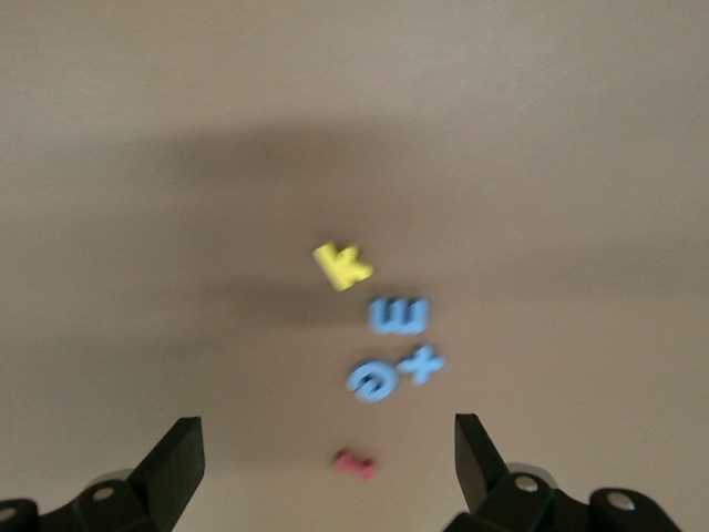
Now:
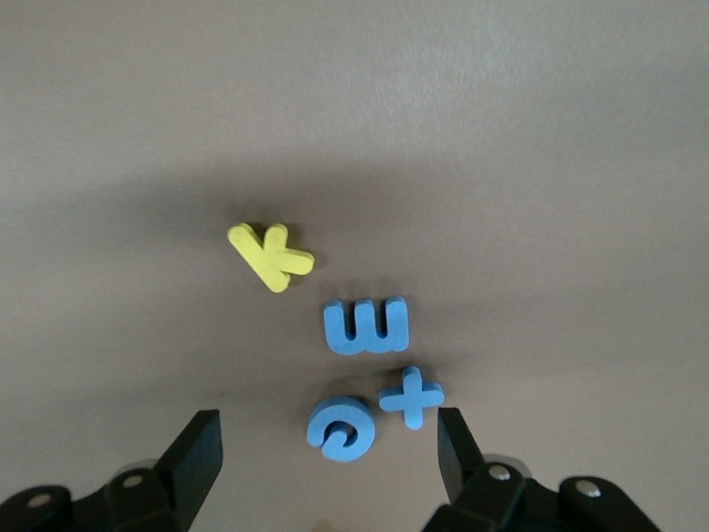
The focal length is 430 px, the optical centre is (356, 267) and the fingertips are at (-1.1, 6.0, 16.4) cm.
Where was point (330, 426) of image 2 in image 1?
[363, 378]
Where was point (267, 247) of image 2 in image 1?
[339, 261]
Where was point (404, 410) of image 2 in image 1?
[415, 371]
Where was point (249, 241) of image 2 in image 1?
[327, 256]
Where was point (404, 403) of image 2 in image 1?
[415, 367]
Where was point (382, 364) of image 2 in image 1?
[404, 340]
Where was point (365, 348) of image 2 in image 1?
[394, 329]
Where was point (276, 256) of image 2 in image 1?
[344, 267]
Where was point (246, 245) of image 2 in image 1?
[324, 259]
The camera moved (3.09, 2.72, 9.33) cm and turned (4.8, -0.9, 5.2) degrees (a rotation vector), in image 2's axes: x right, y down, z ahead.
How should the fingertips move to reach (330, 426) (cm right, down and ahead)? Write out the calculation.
In image 1: (363, 378)
Lens distortion: small
With the camera's turn undone = (363, 378) rotated by (-4.8, 0.9, -5.2) degrees = (382, 416)
Shift in x = 382 − 330 = 52 px
Pixels from centre = 382 − 356 = 26 px
Depth = (focal length × move right − pixels from centre × move ahead) ÷ shift = (430 × 3.09 − 26 × 9.33) ÷ 52 = (1328.7 − 242.58) ÷ 52 = 1086.12 ÷ 52 = 20.9 cm
Right of the camera = (x − centre x) × depth ÷ focal length = (330 − 356) × 20.9 ÷ 430 = -1.3 cm
Down from the camera = (y − centre y) × depth ÷ focal length = (426 − 267) × 20.9 ÷ 430 = 7.7 cm
Offset = (right, down, depth) − fingertips = (-1.3, 7.7, 20.9) − (-1.1, 6.0, 16.4) = (-0.2, 1.7, 4.5) cm
Is that point where the fingertips would close? no
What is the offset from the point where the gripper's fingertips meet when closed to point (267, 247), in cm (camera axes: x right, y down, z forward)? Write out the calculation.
In image 1: (339, 261)
Lens distortion: small
With the camera's turn undone = (339, 261) rotated by (-4.8, 0.9, -5.2) degrees = (347, 298)
Shift in x = 347 − 267 = 80 px
Pixels from centre = 347 − 356 = -9 px
Depth = (focal length × move right − pixels from centre × move ahead) ÷ shift = (430 × 3.09 − (-9) × 9.33) ÷ 80 = (1328.7 − (-83.97)) ÷ 80 = 1412.67 ÷ 80 = 17.7 cm
Right of the camera = (x − centre x) × depth ÷ focal length = (267 − 356) × 17.7 ÷ 430 = -3.7 cm
Down from the camera = (y − centre y) × depth ÷ focal length = (247 − 267) × 17.7 ÷ 430 = -0.8 cm
Offset = (right, down, depth) − fingertips = (-3.7, -0.8, 17.7) − (-1.1, 6.0, 16.4) = (-2.6, -6.8, 1.3) cm
Is that point where the fingertips would close? no
